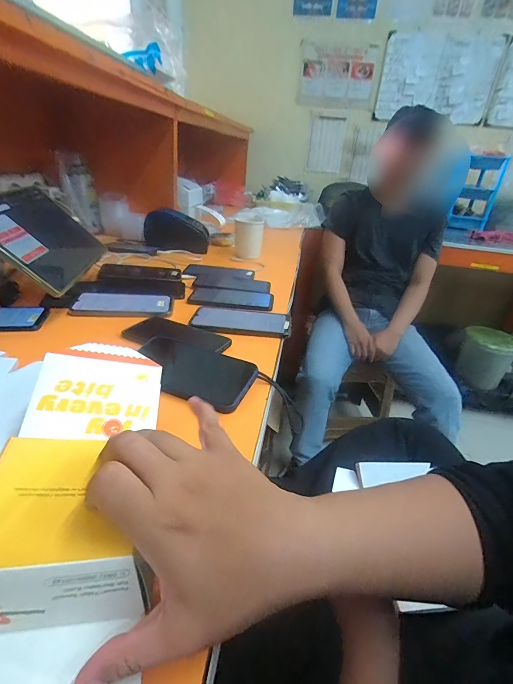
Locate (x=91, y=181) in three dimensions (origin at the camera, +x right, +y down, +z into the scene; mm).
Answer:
(-492, -479, 1016)

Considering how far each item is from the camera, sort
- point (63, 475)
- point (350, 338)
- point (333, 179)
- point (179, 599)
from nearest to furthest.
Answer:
point (179, 599) → point (63, 475) → point (350, 338) → point (333, 179)

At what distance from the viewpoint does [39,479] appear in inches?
8.52

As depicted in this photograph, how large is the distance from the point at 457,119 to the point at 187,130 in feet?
5.512

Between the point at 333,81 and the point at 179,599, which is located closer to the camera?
the point at 179,599

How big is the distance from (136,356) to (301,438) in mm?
964

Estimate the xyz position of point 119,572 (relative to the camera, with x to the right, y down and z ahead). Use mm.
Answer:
(-77, 129, 190)

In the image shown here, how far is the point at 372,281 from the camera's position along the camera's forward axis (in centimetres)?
127.8

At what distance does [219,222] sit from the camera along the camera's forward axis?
1300 mm

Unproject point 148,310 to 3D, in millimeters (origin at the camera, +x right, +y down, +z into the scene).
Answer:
(-192, -57, 605)

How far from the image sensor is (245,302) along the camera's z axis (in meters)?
0.671

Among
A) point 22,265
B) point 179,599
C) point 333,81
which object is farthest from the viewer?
point 333,81

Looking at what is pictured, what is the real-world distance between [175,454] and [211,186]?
1877 mm

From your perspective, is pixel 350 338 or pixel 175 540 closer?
pixel 175 540

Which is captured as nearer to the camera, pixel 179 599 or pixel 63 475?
pixel 179 599

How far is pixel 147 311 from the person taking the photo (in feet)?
1.980

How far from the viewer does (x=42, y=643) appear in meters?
0.185

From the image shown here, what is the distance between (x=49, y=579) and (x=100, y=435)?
0.130 meters

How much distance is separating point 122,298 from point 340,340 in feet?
2.617

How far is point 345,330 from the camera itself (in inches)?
48.51

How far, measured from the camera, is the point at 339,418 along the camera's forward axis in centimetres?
146.3

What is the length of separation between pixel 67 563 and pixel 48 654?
0.051 m

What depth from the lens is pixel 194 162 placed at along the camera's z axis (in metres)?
1.787
